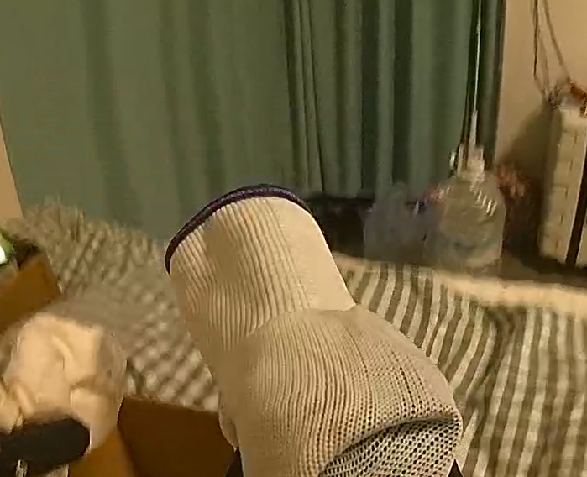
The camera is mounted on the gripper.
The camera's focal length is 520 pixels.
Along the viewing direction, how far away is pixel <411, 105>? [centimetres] 219.9 cm.
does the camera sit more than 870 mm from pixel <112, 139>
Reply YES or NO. YES.
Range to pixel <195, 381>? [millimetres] 417 mm.
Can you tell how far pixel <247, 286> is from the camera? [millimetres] 142 mm.
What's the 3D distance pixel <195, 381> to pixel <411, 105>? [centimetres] 200.9 cm.
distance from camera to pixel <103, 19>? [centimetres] 110.9 cm.
